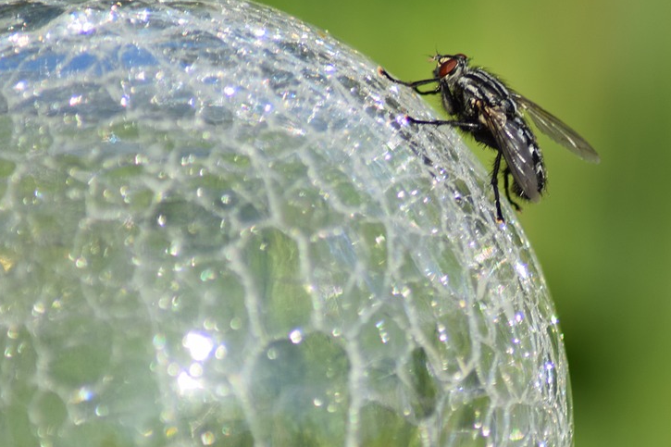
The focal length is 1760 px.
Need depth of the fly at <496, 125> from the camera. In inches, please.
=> 5 in.
